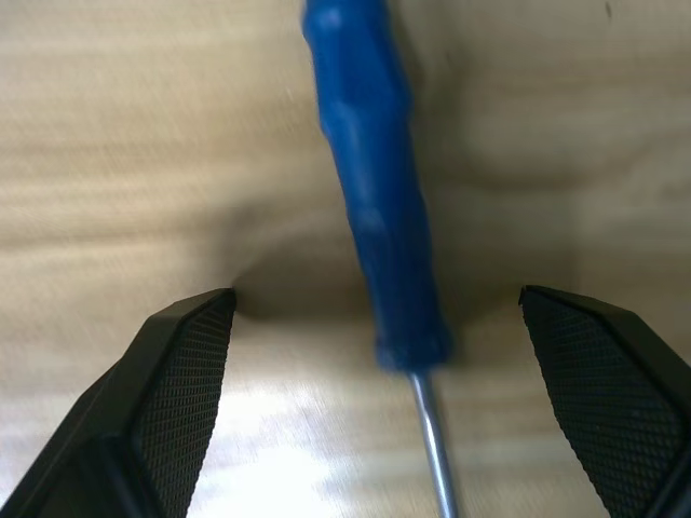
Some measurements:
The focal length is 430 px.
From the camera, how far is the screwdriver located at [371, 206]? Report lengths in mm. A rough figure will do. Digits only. 93
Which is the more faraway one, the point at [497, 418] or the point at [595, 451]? point at [497, 418]
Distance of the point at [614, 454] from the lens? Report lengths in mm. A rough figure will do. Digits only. 69
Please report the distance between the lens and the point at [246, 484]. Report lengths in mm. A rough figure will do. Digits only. 109
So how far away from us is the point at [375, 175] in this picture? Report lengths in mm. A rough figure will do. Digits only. 91
